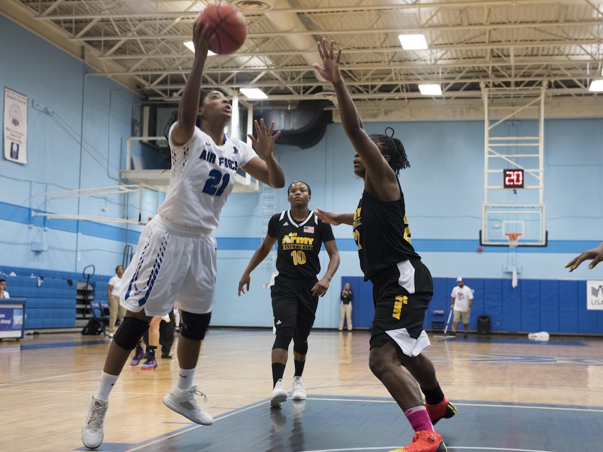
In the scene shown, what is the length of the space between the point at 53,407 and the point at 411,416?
302 centimetres

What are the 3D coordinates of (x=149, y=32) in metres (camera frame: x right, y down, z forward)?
(-4.24, -5.39, 19.01)

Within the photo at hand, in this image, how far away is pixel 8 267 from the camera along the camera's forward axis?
53.6ft

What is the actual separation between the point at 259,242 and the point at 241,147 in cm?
2008

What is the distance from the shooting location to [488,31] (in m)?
17.2

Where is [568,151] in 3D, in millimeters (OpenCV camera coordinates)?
(8803, -2458, 22507)

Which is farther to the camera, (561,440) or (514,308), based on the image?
(514,308)

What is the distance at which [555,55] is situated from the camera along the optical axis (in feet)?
60.4

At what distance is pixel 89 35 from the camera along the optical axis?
19.3 meters

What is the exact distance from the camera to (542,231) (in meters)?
18.5

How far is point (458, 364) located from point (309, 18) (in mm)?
9975

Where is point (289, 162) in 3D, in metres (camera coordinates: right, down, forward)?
(-0.43, -2.30, 24.53)

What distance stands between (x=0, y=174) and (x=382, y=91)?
13.0 m

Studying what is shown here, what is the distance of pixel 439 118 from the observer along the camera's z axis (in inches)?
919

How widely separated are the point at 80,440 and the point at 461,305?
55.5 feet

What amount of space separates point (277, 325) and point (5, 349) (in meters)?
7.50

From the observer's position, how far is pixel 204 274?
412 cm

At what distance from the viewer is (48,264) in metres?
17.9

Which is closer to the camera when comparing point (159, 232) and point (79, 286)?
point (159, 232)

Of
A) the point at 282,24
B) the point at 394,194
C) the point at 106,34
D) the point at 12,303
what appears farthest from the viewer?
the point at 106,34

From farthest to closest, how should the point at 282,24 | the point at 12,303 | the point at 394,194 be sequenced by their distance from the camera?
the point at 282,24 > the point at 12,303 > the point at 394,194

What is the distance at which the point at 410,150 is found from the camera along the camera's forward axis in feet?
76.9

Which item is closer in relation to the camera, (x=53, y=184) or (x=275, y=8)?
(x=275, y=8)
